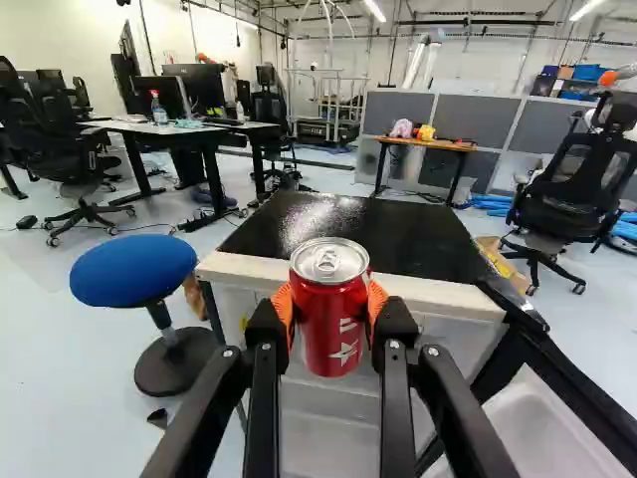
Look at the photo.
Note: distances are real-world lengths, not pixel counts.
> Measure pixel (311, 151) to pixel (587, 444), straight line. Round it. Say it as you would aloud.
five hundred seventy-four centimetres
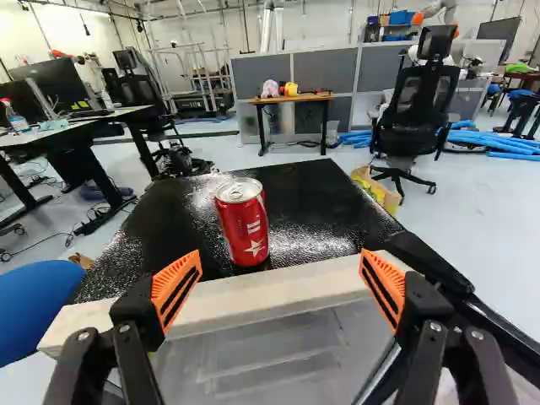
> Measure pixel (400, 191) to pixel (224, 127), straight line. Round it. Say it as you would aloud.
three hundred eighty-six centimetres
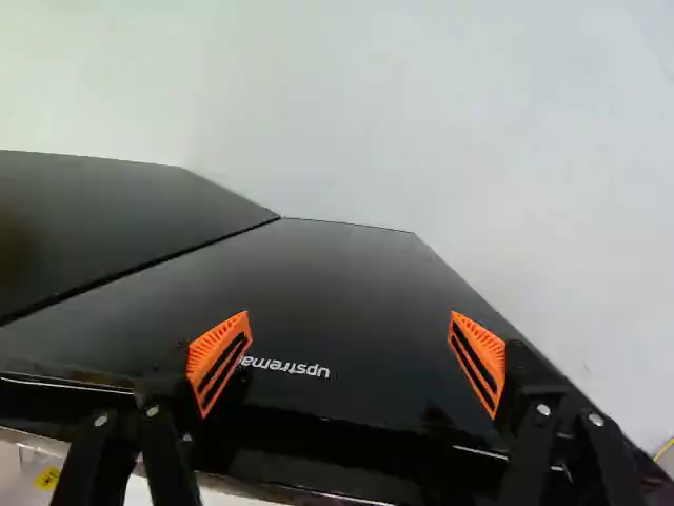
> Measure pixel (476, 257) to pixel (87, 268), straight line. Round it. Say it as you would aloud.
ninety-six centimetres
